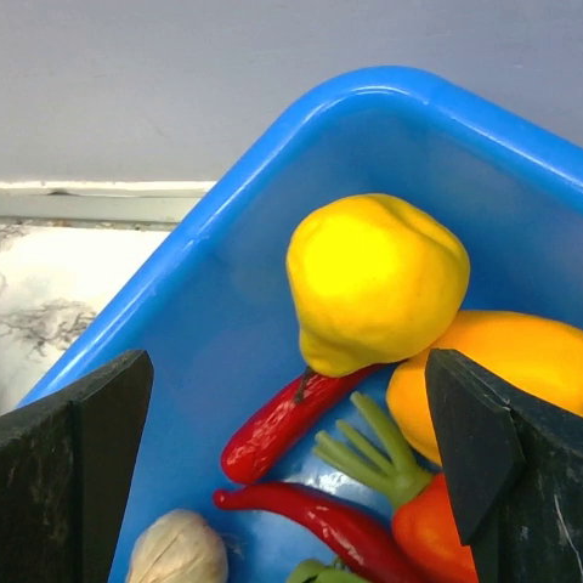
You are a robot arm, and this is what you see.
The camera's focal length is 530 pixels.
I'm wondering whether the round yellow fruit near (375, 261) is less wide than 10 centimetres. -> Yes.
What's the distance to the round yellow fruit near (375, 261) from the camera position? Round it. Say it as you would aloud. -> Eighteen centimetres.
